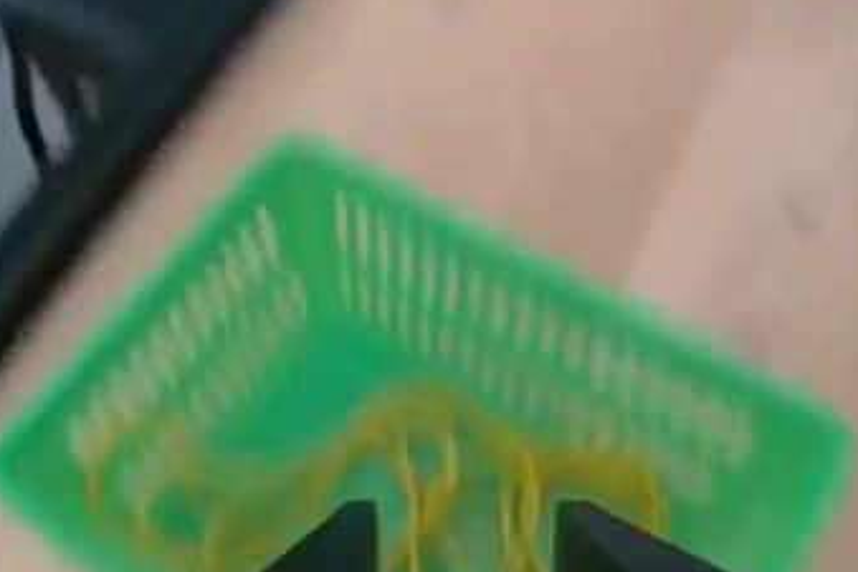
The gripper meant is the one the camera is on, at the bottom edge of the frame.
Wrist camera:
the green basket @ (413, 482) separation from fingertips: 11 cm
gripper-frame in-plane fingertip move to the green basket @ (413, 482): left by 1 cm / down by 4 cm
